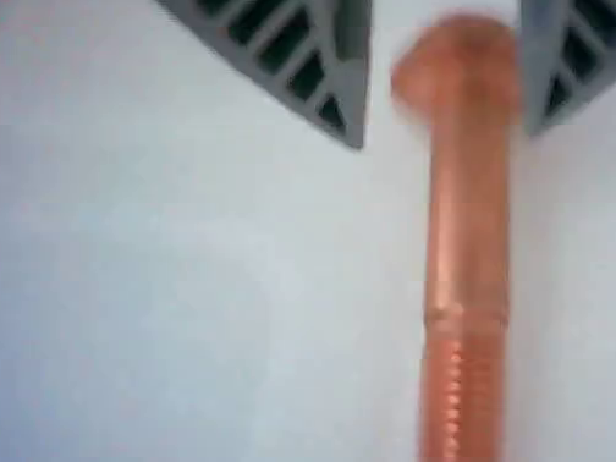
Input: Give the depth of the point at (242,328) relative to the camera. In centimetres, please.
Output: 18 cm
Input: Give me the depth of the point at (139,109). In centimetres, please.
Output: 14 cm
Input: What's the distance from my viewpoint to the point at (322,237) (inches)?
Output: 7 in
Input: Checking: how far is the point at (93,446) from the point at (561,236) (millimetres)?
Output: 171 mm
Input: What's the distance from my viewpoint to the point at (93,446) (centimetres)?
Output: 19 cm
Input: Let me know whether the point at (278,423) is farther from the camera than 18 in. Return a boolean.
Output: False
